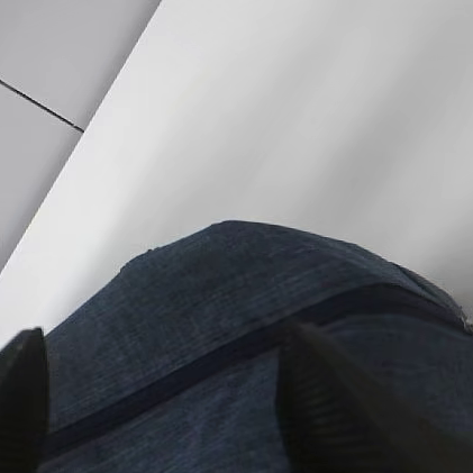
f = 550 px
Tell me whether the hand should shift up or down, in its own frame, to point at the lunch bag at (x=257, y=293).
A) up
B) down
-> B
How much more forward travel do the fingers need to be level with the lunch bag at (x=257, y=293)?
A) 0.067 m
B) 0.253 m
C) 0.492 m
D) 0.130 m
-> A
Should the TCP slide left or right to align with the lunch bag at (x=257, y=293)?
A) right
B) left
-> A
